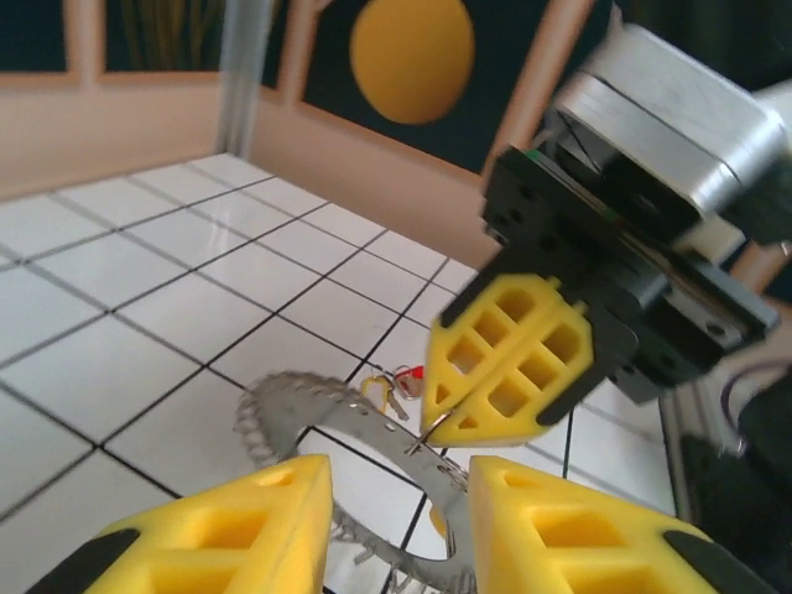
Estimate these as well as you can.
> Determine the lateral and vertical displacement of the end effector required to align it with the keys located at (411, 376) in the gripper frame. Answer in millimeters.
right 13 millimeters, down 193 millimeters
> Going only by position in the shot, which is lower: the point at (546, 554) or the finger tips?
the point at (546, 554)
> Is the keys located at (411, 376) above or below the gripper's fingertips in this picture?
above
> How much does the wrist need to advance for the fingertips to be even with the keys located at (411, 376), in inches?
around 12.1 inches
